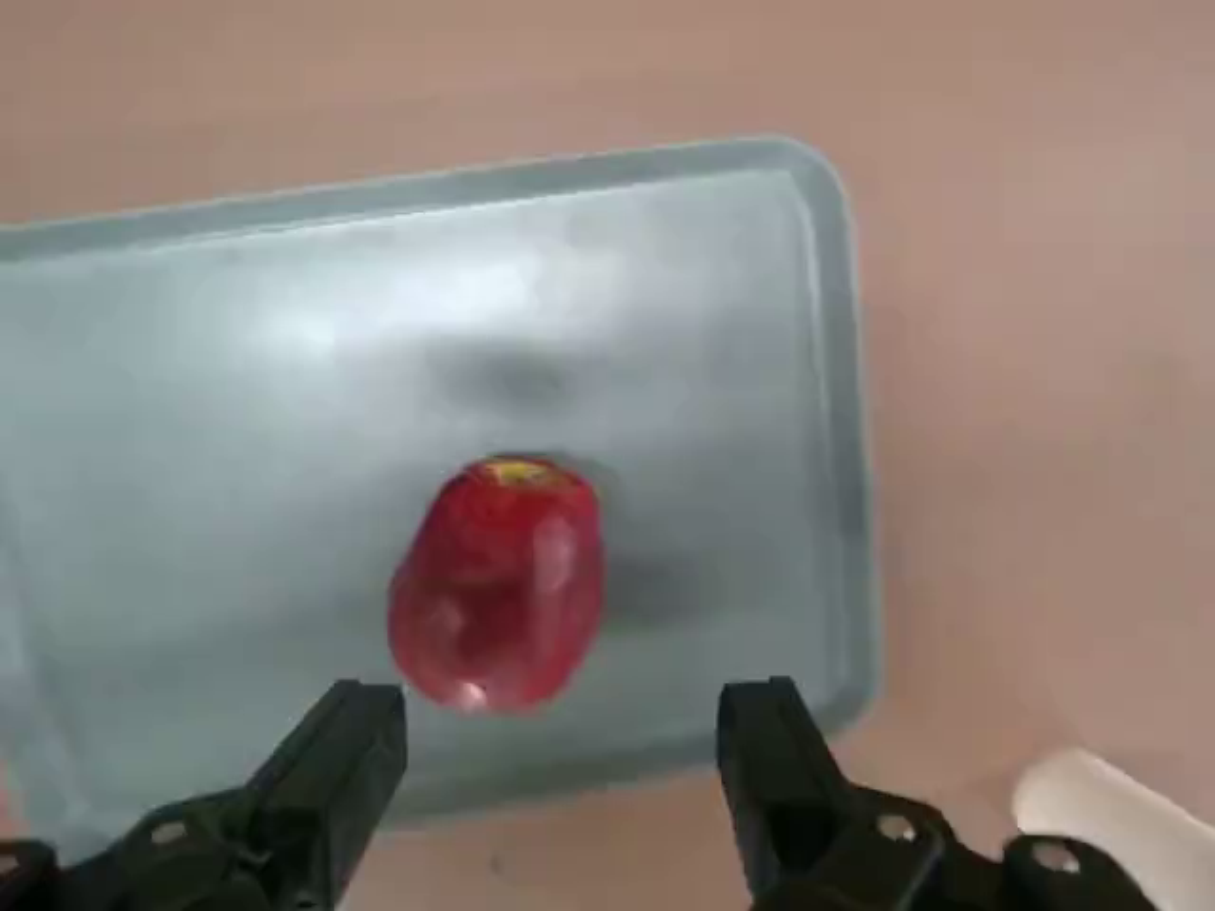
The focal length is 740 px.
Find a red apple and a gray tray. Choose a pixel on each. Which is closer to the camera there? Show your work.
Red apple: pixel (500, 581), depth ≈ 23.8 cm
Gray tray: pixel (796, 380), depth ≈ 29.8 cm
Compare the depths: 23.8 < 29.8
Closer to the camera: red apple
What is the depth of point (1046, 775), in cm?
34.8
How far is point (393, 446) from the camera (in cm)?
28.3
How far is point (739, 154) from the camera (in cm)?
27.4
